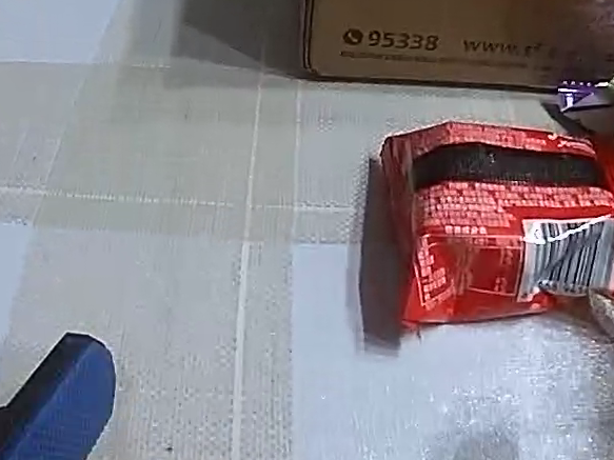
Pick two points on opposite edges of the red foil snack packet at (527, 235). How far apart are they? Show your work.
Real size ~ 5.7 cm
Edges: (520, 129), (533, 311)
Size in pixels = sqrt((533 - 520)**2 + (311 - 129)**2) = 182 px
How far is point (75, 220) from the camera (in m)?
0.19
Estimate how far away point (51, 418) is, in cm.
8.2
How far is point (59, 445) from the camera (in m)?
0.08
